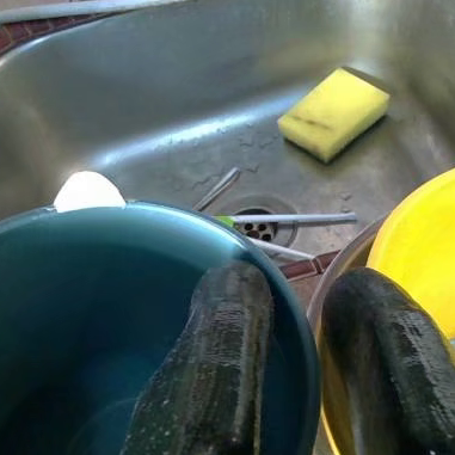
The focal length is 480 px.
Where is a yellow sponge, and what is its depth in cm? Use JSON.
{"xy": [345, 104], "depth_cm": 48.0}
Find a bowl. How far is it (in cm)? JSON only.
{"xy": [26, 440], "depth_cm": 14.7}
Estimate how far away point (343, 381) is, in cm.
9.1
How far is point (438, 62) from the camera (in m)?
0.415
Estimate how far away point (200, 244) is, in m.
0.130
